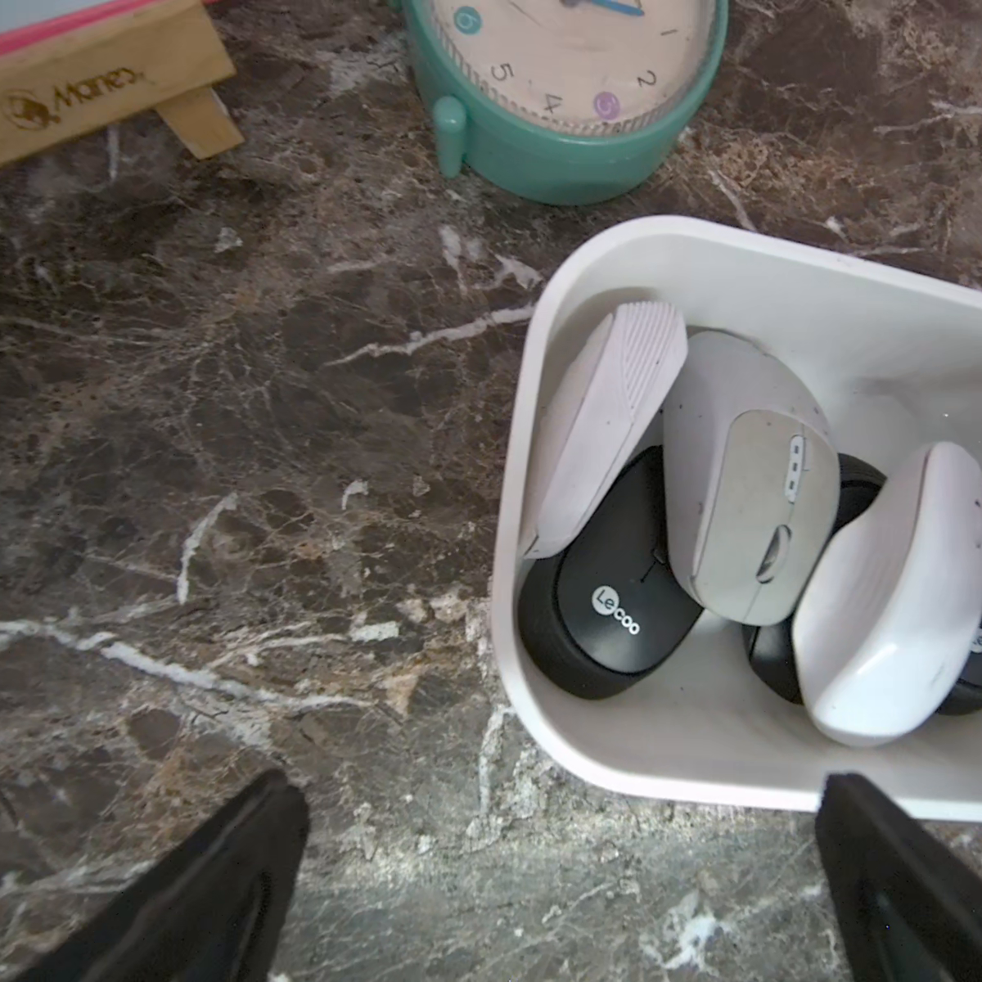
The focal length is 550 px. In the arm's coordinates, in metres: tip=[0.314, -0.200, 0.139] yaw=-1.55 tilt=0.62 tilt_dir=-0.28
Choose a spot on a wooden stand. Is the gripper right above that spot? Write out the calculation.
Wooden stand: pixel (7, 112)
Spot straight below the gripper: (517, 712)
Offset right in the image ≈ -0.141 m
Offset up in the image ≈ 0.153 m
Image right, in the arm's axes = (cos(yaw), sin(yaw)) = (cos(-1.55), sin(-1.55)) = (0.021, -1.000)
Image up, in the arm's axes = (-sin(yaw), cos(yaw)) = (1.000, 0.021)
Move = offset right × image right + offset up × image up = -0.141 × (0.021, -1.000) + 0.153 × (1.000, 0.021) = (0.150, 0.144) m
Goal = tip + move = (0.314, -0.200) + (0.150, 0.144) = (0.464, -0.056) m
Distance to move = √(0.150² + 0.144²) = 0.208 m
Lined up (within 0.02 m)? 0.208 ≥ 0.02, so no
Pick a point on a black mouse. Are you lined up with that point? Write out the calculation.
Black mouse: pixel (609, 595)
Spot straight below the gripper: (517, 712)
Offset right in the image ≈ 0.037 m
Offset up in the image ≈ 0.027 m
Image right, in the arm's axes = (cos(yaw), sin(yaw)) = (cos(-1.55), sin(-1.55)) = (0.021, -1.000)
Image up, in the arm's axes = (-sin(yaw), cos(yaw)) = (1.000, 0.021)
Move = offset right × image right + offset up × image up = 0.037 × (0.021, -1.000) + 0.027 × (1.000, 0.021) = (0.028, -0.036) m
Goal = tip + move = (0.314, -0.200) + (0.028, -0.036) = (0.342, -0.236) m
Distance to move = √(0.028² + (-0.036)²) = 0.046 m
Lined up (within 0.02 m)? 0.046 ≥ 0.02, so no
